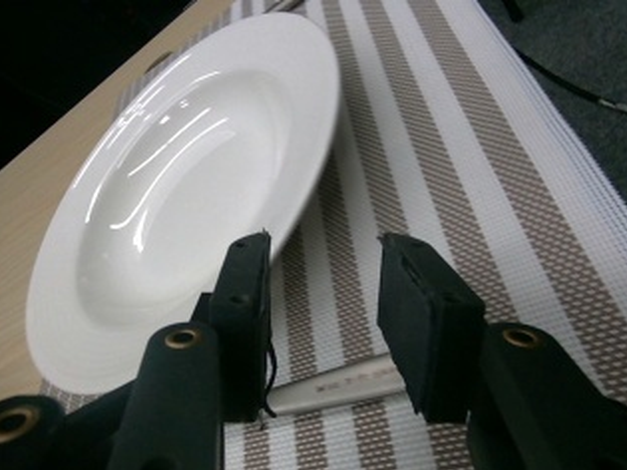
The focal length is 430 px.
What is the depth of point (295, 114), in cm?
19.1
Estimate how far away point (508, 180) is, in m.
0.15
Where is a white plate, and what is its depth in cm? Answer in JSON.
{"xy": [200, 174], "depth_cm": 26.2}
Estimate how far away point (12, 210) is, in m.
0.48
